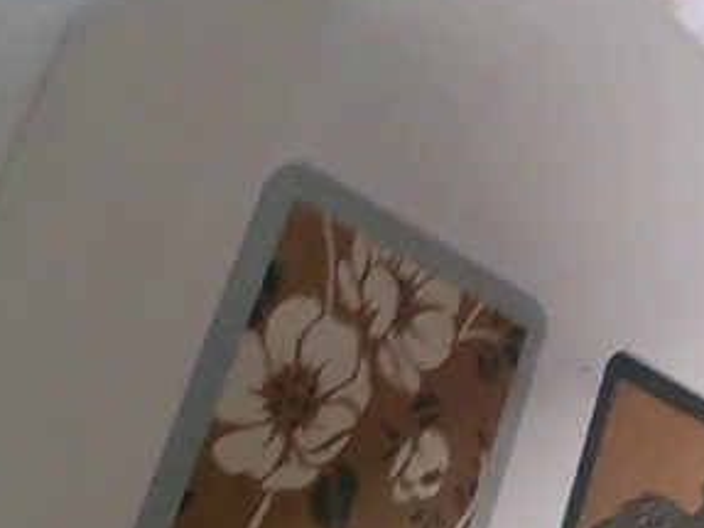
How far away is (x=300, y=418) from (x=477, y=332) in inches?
0.91

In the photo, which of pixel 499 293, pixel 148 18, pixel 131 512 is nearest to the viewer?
pixel 131 512

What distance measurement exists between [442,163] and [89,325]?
1.60 inches

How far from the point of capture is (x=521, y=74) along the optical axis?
0.106 meters

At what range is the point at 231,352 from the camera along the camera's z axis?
86 mm

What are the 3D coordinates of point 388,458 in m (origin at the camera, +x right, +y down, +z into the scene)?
(0.004, 0.019, 0.095)

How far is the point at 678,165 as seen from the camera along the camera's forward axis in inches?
4.85

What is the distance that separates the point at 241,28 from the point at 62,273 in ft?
0.119

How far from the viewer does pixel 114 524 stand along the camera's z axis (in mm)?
82

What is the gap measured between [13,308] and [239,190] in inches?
1.97

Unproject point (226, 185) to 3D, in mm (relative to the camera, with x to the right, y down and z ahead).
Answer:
(-11, -7, 91)

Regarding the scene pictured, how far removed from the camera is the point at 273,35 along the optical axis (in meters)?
0.097

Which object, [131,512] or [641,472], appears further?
[641,472]

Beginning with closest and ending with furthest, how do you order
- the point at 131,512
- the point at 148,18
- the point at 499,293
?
the point at 131,512 → the point at 499,293 → the point at 148,18

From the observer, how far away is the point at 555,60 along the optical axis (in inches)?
4.30

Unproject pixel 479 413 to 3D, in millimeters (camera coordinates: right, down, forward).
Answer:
(14, 16, 102)

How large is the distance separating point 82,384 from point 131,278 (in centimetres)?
1.1

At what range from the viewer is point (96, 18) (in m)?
0.155

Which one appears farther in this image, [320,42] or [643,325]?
[643,325]

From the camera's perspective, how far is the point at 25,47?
0.159 meters

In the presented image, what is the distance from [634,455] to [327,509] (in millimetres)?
47

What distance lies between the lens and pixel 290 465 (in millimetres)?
89
